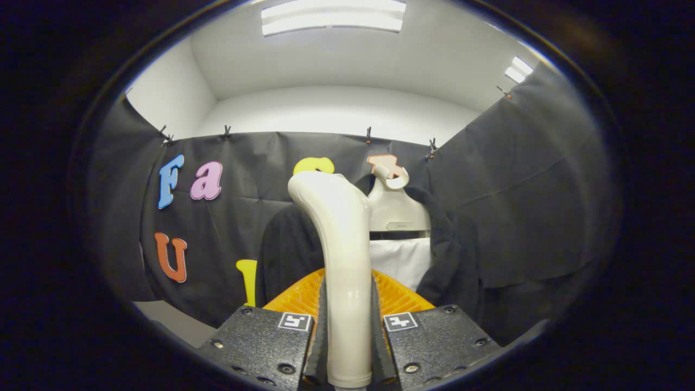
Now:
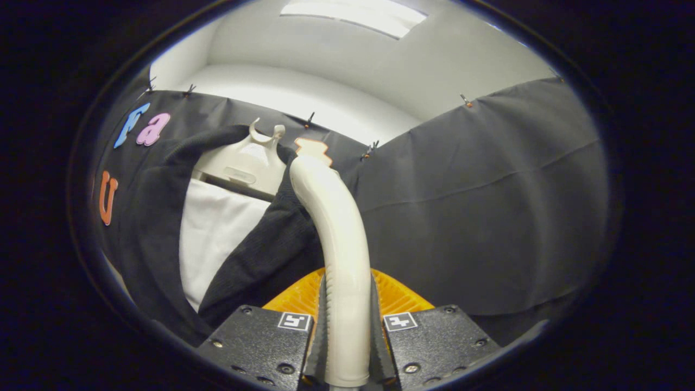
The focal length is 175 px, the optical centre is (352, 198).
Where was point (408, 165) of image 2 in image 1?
[478, 161]
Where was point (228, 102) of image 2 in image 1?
[280, 136]
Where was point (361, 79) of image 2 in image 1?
[384, 80]
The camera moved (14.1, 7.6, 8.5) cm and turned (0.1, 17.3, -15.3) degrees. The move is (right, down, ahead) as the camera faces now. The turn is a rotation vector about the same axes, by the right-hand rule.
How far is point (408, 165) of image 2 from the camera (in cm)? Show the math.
Same point in image 1: (478, 161)
Lens distortion: too large to triangulate
Depth ≈ 55.8 cm
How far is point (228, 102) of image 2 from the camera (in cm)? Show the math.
Same point in image 1: (280, 136)
Lens distortion: too large to triangulate
Depth ≈ 56.5 cm
